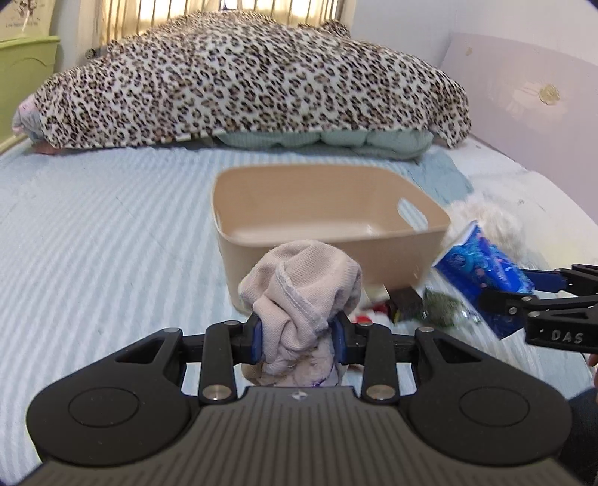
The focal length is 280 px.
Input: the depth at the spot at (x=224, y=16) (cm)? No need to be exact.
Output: 110
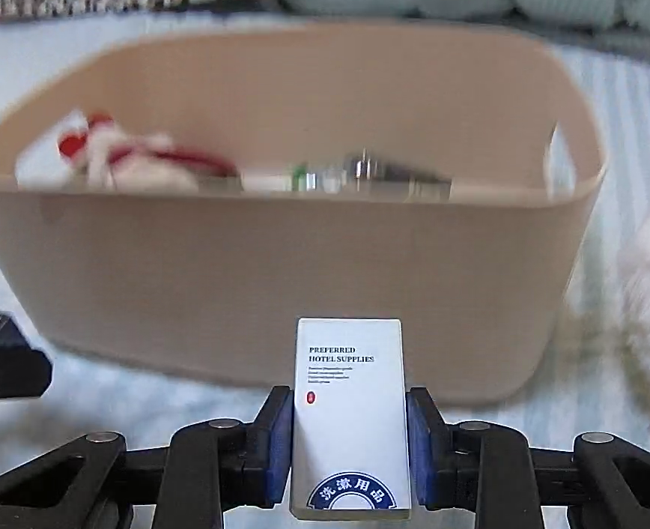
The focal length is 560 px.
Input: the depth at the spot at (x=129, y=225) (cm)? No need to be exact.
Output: 19
